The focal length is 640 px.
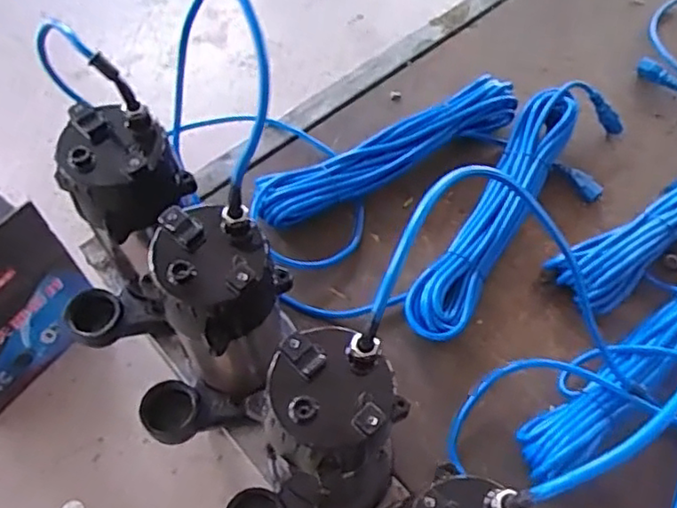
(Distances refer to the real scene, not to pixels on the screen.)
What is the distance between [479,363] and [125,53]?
1702mm

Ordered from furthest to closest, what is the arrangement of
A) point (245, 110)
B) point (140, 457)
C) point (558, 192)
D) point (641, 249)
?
point (245, 110), point (140, 457), point (558, 192), point (641, 249)

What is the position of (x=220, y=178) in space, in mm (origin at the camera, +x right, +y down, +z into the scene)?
(-145, -94, 806)

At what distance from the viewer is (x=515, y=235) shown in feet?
2.412

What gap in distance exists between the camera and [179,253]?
477mm

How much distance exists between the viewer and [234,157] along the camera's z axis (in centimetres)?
81.4

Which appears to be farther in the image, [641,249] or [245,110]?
[245,110]

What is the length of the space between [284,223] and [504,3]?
0.512 m

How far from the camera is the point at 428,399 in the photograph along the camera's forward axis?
0.658 meters

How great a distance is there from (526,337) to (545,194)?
0.193 metres

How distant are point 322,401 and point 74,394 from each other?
3.993ft

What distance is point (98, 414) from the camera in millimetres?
1424

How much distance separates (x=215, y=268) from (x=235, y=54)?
172.9 centimetres

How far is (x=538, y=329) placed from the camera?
70.4cm

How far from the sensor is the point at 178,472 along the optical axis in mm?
1371

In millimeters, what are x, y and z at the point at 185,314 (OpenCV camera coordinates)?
(-112, 45, 473)

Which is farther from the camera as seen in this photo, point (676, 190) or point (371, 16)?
point (371, 16)

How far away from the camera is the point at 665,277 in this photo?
0.733 metres

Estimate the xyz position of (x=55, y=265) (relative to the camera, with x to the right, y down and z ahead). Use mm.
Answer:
(-572, 23, 1320)

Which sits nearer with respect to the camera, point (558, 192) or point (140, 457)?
point (558, 192)

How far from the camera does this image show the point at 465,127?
79.2 cm

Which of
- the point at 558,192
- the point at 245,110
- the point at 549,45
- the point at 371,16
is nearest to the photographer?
the point at 558,192

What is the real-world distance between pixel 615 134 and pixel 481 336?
350 mm
